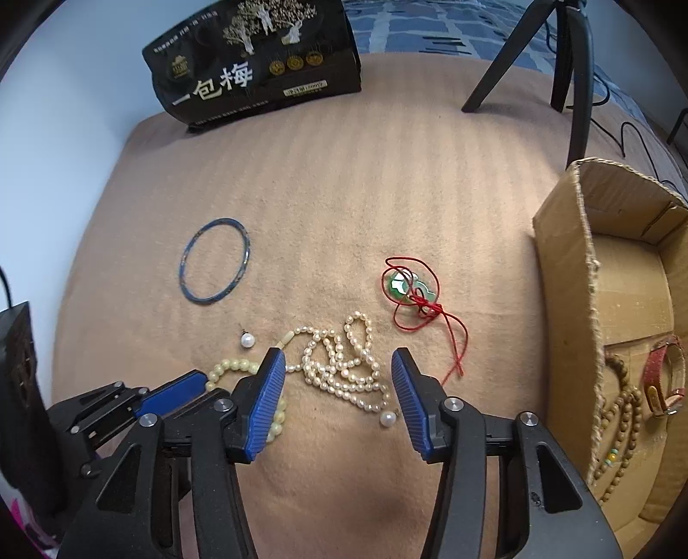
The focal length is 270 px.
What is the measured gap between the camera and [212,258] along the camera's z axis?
191 millimetres

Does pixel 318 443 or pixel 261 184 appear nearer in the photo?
pixel 318 443

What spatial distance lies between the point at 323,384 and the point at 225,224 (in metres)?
0.15

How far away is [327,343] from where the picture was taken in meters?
0.15

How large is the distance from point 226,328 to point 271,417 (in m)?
0.10

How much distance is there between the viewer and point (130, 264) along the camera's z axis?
22.2 cm

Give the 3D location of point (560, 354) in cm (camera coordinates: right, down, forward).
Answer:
(10.8, 3.4, 9.2)

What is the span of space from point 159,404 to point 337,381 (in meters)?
0.12

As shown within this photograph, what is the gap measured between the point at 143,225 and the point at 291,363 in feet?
0.80

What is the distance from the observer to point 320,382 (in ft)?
0.46

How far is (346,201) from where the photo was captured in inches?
6.97

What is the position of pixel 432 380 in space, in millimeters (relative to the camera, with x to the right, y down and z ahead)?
(37, 38, 96)

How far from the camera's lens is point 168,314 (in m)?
0.18

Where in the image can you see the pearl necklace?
(344, 366)

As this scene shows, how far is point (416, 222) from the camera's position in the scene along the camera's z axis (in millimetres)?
160

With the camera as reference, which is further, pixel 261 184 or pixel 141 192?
pixel 141 192

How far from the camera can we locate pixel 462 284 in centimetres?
14.0
